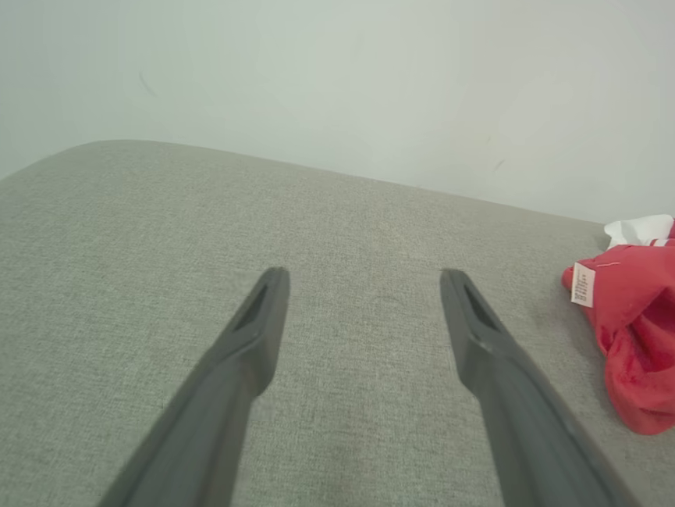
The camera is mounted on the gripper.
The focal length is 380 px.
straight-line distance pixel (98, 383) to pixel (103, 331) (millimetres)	34
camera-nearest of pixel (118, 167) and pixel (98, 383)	pixel (98, 383)
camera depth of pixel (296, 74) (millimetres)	589
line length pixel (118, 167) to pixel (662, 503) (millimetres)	489
